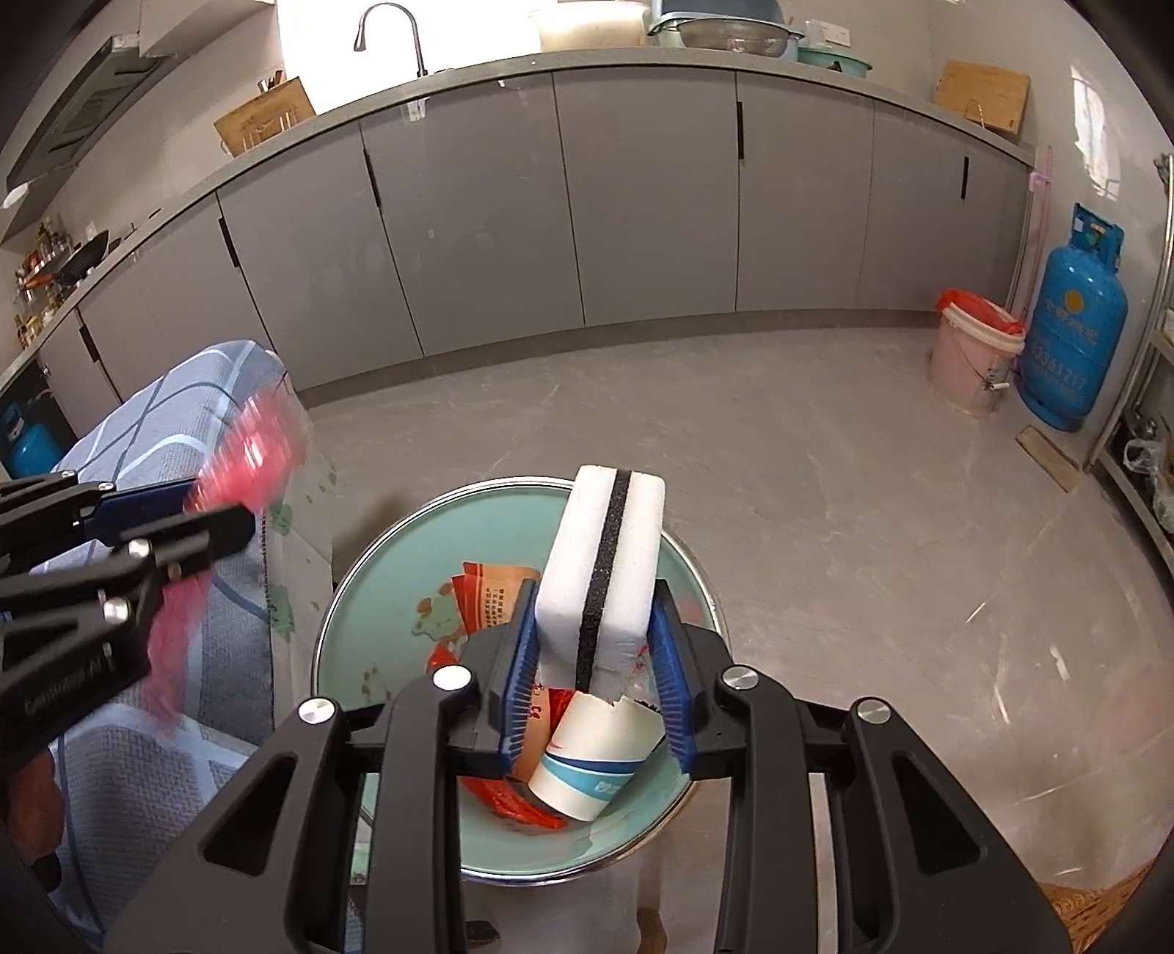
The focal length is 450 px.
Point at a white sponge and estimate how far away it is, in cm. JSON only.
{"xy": [596, 584], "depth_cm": 10.4}
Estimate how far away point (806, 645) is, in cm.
56.9
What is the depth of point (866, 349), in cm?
108.5
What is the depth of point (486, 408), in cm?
103.8
